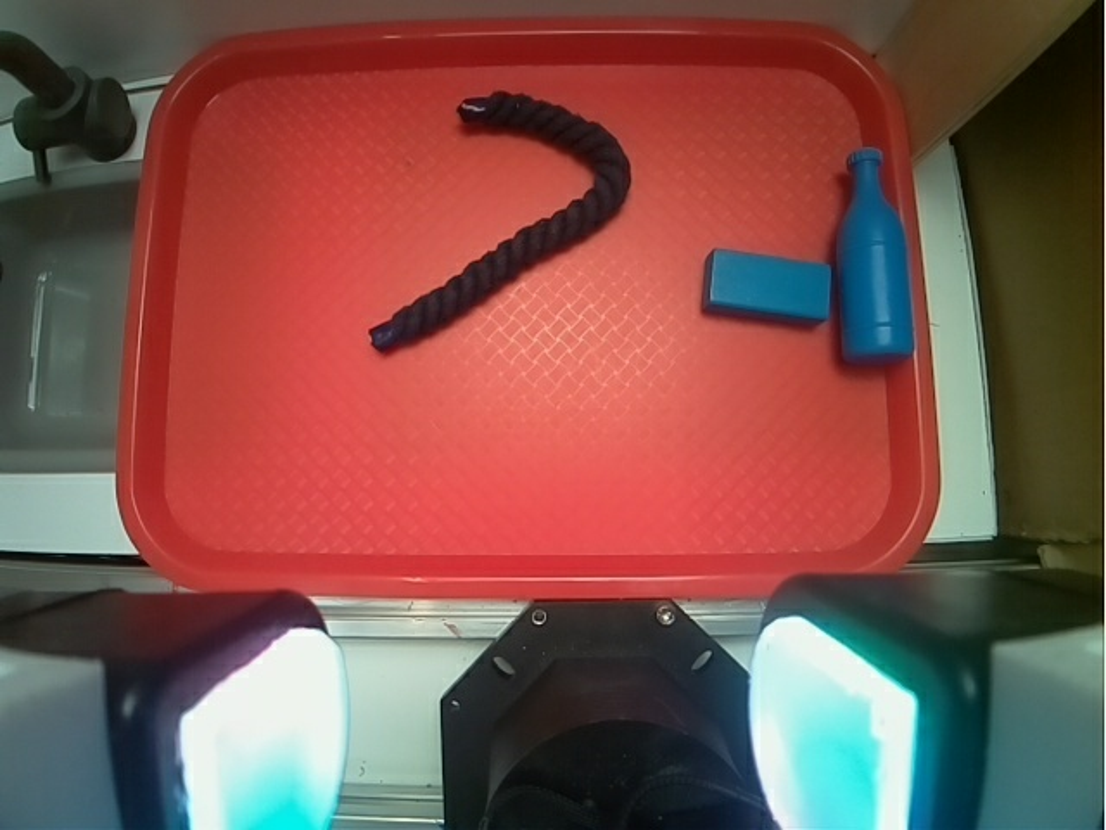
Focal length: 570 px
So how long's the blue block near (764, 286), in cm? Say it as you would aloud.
Six centimetres.
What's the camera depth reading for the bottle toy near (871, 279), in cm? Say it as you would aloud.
Twenty-seven centimetres.
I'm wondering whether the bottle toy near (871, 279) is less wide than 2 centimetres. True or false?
False.
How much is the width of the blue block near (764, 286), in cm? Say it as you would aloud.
Three centimetres.
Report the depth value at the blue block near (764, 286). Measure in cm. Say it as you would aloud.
Twenty-eight centimetres.
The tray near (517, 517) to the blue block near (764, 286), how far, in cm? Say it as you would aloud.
Seventeen centimetres.
